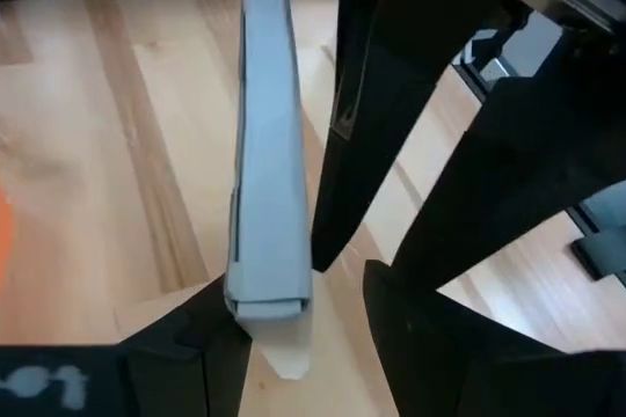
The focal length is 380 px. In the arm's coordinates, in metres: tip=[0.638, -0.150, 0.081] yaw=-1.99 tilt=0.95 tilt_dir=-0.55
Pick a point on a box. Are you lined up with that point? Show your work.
Box: pixel (270, 174)
Going straight down, the gripper lands at: (272, 344)
Offset right in the picture ≈ -0.020 m
Offset up in the picture ≈ 0.000 m
Picture right, in the arm's axes = (cos(yaw), sin(yaw)) = (cos(-1.99), sin(-1.99)) = (-0.407, -0.913)
Picture up, in the arm's axes = (-sin(yaw), cos(yaw)) = (0.913, -0.407)
Move = offset right · picture right + offset up · picture up = -0.020 · (-0.407, -0.913) + 0.000 · (0.913, -0.407) = (0.008, 0.018) m
Target = tip + move = (0.638, -0.150) + (0.008, 0.018) = (0.646, -0.132) m
Length of the move = √(0.008² + 0.018²) = 0.01970 m
Lined up (within 0.02 m)? 0.01970 < 0.02, so yes
